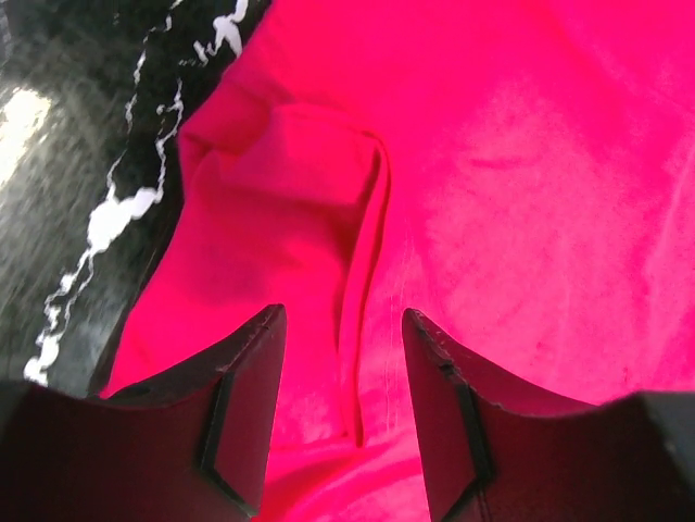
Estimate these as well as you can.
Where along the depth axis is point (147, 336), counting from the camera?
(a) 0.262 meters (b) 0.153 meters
(b) 0.153 meters
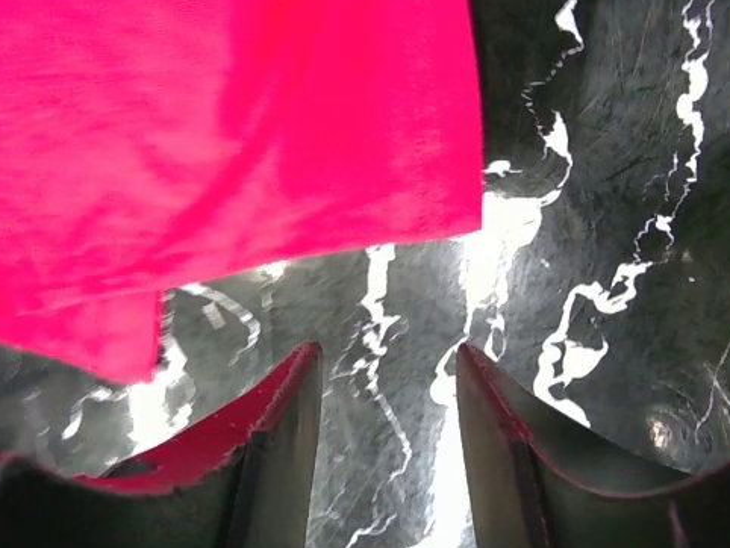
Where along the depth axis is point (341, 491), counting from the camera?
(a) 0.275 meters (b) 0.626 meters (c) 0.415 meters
(a) 0.275 meters
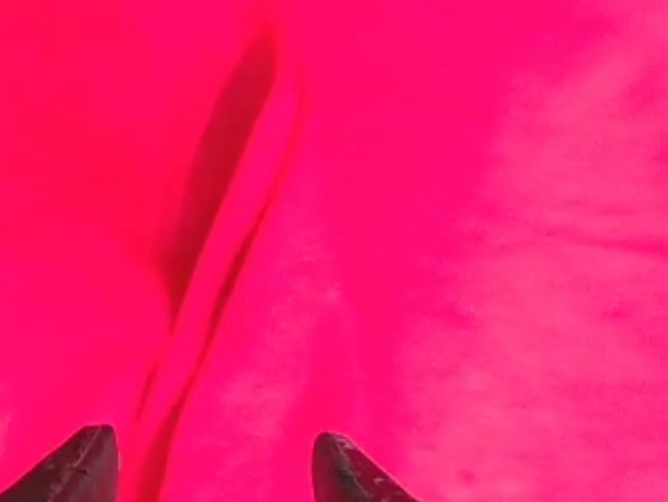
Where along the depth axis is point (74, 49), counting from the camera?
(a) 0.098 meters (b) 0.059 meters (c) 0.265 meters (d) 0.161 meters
(d) 0.161 meters
